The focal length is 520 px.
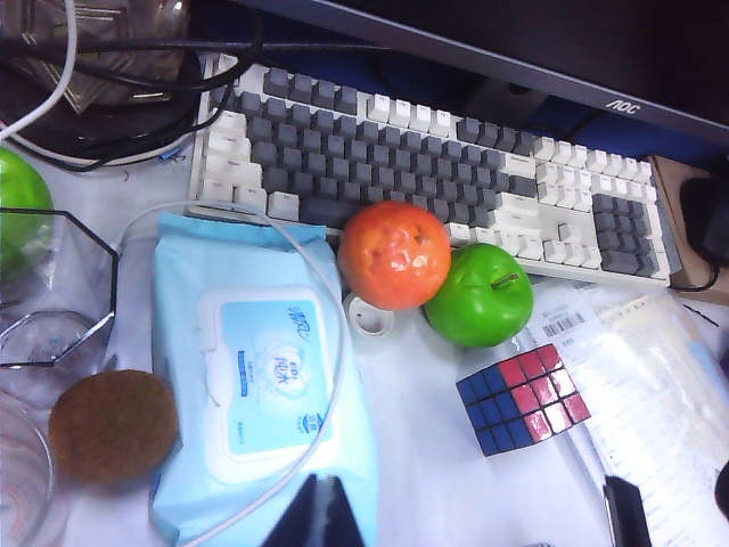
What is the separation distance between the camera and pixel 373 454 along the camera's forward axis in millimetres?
317

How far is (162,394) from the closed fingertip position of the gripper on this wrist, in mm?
199

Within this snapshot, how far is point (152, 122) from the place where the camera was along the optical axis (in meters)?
0.376

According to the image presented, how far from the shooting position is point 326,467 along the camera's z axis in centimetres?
30.2

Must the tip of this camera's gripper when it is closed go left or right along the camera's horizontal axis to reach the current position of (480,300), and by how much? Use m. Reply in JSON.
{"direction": "right", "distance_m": 0.085}

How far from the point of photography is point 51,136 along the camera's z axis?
0.347 m

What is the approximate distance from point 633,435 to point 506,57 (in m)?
0.322

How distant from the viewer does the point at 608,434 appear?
16.65 inches

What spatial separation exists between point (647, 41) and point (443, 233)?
0.159 meters

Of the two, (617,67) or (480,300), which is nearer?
(617,67)

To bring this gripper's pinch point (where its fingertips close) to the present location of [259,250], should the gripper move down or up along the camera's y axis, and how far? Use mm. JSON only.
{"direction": "up", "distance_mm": 54}

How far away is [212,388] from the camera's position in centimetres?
29.5

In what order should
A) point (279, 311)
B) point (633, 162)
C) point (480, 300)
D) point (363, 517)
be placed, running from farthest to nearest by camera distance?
point (633, 162), point (480, 300), point (279, 311), point (363, 517)

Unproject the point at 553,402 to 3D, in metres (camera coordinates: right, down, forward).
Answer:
(0.122, 0.088, 0.356)

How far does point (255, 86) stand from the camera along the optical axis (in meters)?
0.405

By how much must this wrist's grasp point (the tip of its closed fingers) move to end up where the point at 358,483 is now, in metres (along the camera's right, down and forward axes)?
(0.000, 0.085, 0.210)

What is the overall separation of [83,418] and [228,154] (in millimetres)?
204

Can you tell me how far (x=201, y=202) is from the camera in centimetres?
35.4

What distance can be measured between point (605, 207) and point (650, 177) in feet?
0.414

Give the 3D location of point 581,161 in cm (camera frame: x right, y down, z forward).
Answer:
(19.8, -10.9, 49.7)

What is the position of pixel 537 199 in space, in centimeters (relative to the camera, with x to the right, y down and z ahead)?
(14.7, -6.8, 46.9)

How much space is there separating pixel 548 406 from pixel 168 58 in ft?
1.153

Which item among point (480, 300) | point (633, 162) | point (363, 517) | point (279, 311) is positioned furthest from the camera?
point (633, 162)

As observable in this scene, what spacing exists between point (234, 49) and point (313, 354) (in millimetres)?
203

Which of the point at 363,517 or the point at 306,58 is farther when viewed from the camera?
the point at 306,58

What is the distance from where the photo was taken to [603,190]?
498 millimetres
